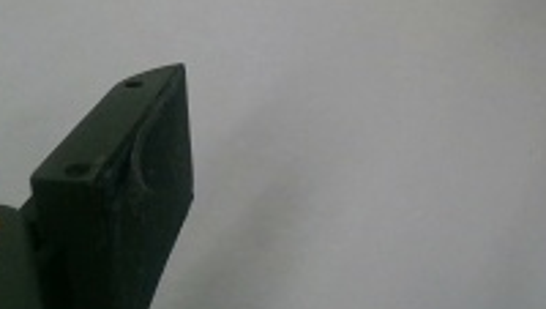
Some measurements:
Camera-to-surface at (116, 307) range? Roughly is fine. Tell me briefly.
The camera is 8 cm from the surface at (116, 307).
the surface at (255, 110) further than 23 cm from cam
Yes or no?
no
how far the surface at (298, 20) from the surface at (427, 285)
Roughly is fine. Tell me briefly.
Approximately 9 cm.
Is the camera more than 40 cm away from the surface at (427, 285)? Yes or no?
no
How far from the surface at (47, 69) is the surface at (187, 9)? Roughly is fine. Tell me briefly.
Roughly 5 cm.
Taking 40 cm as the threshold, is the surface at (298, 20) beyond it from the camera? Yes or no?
no
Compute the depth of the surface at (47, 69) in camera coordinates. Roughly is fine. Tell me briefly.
Looks like 17 cm.
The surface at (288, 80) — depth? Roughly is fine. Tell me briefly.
Maybe 18 cm.
